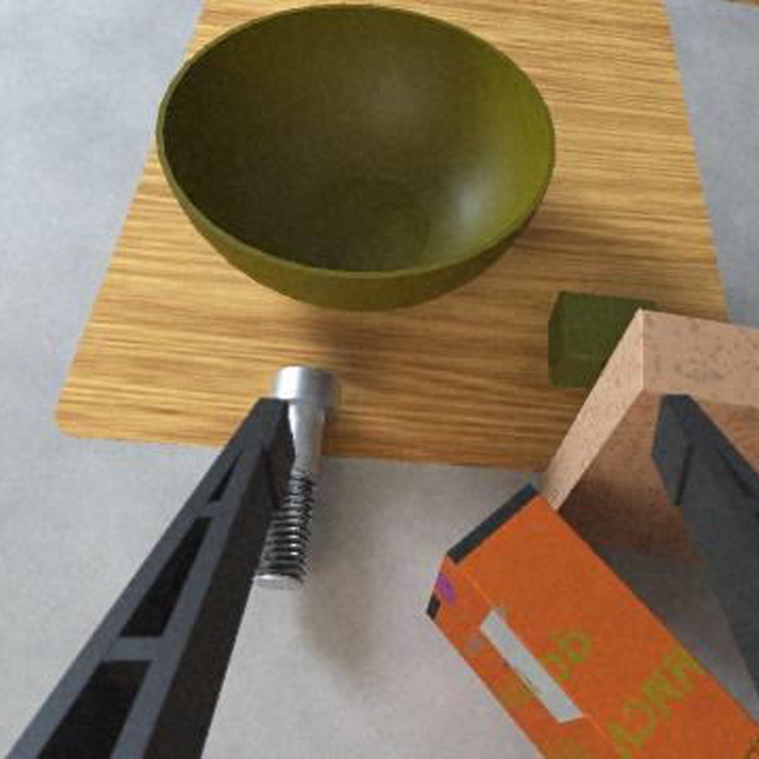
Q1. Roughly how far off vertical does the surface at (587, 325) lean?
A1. about 90 deg

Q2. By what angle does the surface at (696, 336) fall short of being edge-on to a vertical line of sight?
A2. about 90 deg

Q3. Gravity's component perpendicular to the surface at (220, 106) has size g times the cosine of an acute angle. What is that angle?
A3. about 70 deg

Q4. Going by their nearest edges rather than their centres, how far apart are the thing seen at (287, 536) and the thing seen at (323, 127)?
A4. about 0.03m

